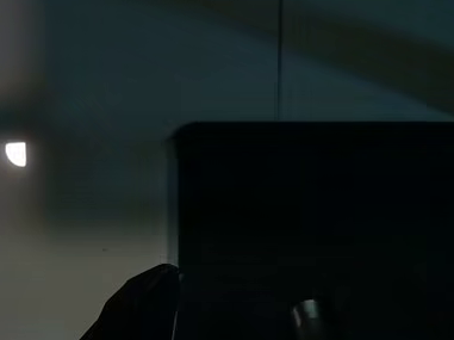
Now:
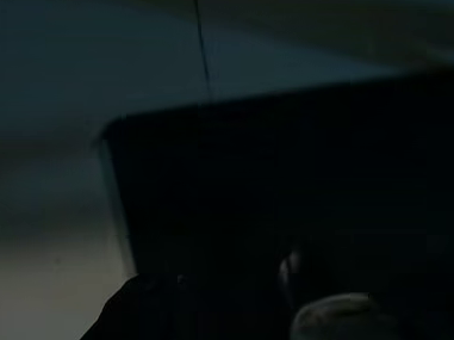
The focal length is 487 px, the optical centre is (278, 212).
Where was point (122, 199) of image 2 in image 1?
[179, 199]
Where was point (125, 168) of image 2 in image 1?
[188, 170]
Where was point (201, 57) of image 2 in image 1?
[277, 81]
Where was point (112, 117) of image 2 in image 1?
[186, 122]
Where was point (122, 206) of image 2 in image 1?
[178, 206]
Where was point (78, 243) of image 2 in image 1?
[130, 234]
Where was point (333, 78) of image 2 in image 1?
[395, 115]
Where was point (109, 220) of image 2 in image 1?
[163, 216]
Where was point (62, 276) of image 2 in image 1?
[108, 263]
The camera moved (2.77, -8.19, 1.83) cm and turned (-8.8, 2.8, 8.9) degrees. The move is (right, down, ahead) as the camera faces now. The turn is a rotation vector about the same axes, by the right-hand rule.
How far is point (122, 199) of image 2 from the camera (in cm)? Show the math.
Same point in image 1: (179, 199)
Lens distortion: small
Without the rotation = (179, 199) rotated by (8.8, -2.8, -8.9) degrees = (146, 141)
Parallax in y = 141 - 199 = -58 px
Pixels from centre = 141 - 212 = -71 px
Depth = (focal length * move down - pixels from centre * move ahead) / parallax = (487 * (-8.19) - (-71) * 1.83) / (-58) = (-3988.53 - (-129.93)) / (-58) = -3858.6 / (-58) = 66.5 cm
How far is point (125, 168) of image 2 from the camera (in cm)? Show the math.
Same point in image 1: (188, 170)
Lens distortion: small
Without the rotation = (188, 170) rotated by (8.8, -2.8, -8.9) degrees = (149, 109)
Parallax in y = 109 - 168 = -59 px
Pixels from centre = 109 - 212 = -103 px
Depth = (focal length * move down - pixels from centre * move ahead) / parallax = (487 * (-8.19) - (-103) * 1.83) / (-59) = (-3988.53 - (-188.49)) / (-59) = -3800.04 / (-59) = 64.4 cm
